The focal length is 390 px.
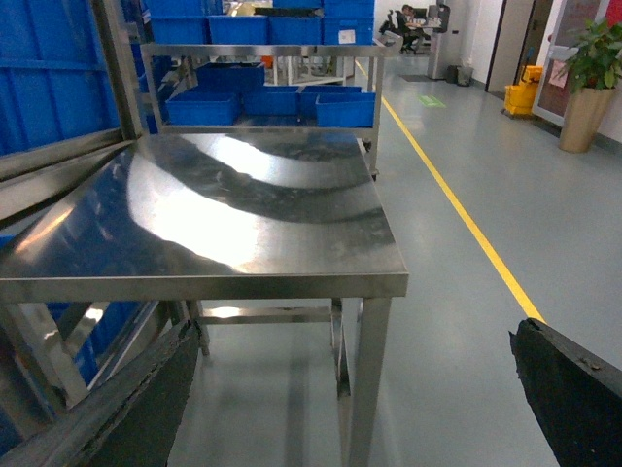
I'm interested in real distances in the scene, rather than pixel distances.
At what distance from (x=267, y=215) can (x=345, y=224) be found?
4.85 inches

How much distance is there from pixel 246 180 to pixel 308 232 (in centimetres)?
23.8

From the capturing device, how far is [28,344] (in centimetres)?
53.8

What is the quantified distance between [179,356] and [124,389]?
1.5 cm

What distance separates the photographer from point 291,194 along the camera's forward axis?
0.685m

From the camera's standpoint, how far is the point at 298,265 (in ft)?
1.608

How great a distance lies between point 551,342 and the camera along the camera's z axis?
0.285 feet

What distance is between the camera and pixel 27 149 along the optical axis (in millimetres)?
721

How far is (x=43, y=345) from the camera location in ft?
1.837

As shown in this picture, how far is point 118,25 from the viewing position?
862 millimetres

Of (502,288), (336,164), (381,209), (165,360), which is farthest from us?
(502,288)

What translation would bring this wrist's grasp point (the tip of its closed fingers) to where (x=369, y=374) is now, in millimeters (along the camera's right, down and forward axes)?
(64, 166, 455)

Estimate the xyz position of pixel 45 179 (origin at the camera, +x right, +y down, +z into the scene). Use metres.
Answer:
(-0.456, -0.104, 0.649)

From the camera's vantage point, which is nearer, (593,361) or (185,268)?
(593,361)

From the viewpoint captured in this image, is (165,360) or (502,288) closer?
(165,360)

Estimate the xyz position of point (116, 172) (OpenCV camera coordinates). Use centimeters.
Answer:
(-40.0, -13.6, 76.9)

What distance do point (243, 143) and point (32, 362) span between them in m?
0.601

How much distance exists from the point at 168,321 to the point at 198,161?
26.93 inches

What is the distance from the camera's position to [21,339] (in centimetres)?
52.6

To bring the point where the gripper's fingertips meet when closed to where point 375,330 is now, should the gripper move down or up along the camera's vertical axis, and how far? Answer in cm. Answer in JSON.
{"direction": "down", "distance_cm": 9.3}

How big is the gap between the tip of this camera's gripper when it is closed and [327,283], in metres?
0.373

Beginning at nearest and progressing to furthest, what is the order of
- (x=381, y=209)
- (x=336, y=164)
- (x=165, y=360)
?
1. (x=165, y=360)
2. (x=381, y=209)
3. (x=336, y=164)

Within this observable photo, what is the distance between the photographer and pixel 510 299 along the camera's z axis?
1.673 m

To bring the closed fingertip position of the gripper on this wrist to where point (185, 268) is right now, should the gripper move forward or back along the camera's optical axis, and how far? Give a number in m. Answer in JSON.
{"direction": "forward", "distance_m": 0.384}

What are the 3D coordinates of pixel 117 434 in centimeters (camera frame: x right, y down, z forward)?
(-3.4, 3.3, 6.6)

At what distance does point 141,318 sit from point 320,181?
29.68 inches

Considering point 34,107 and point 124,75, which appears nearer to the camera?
point 34,107
